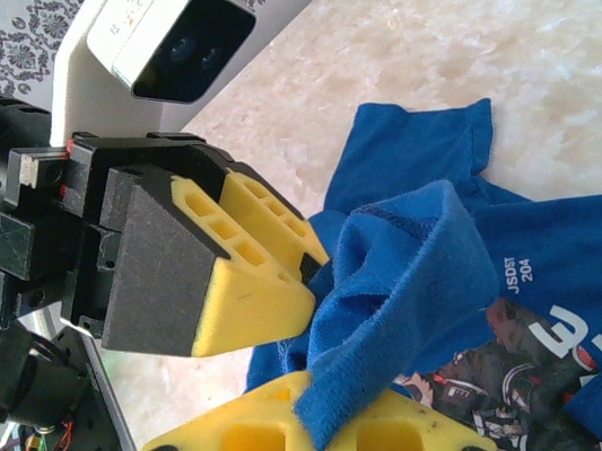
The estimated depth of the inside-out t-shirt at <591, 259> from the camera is 291 millimetres.
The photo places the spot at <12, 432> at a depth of 506 millimetres.
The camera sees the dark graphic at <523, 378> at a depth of 279 millimetres.
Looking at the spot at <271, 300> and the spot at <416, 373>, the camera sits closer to the spot at <271, 300>.
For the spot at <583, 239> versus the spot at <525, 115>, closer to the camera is the spot at <583, 239>.
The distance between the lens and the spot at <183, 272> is 136 millimetres.
